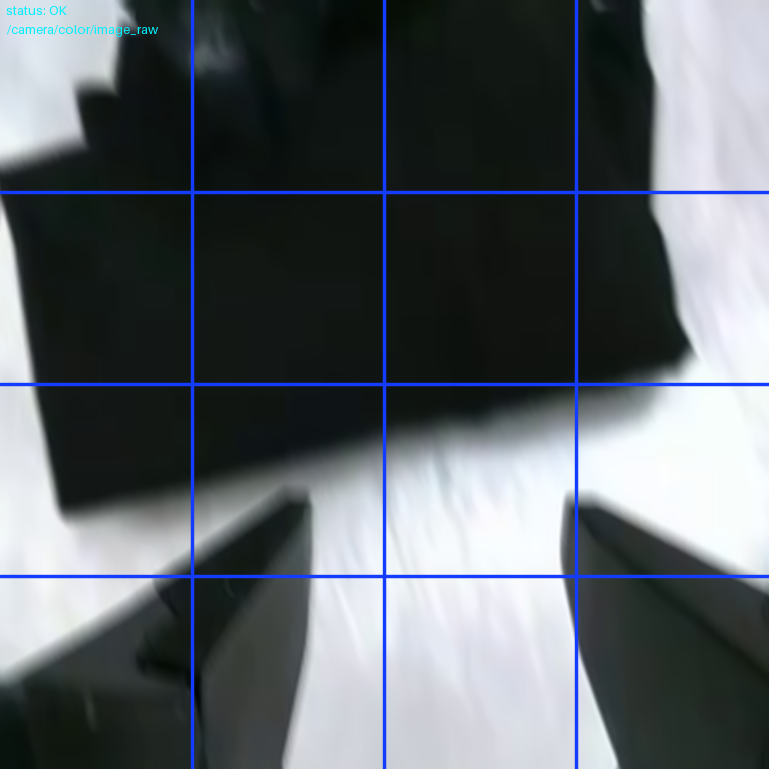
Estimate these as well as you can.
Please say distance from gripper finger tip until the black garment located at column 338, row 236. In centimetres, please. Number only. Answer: 22.2
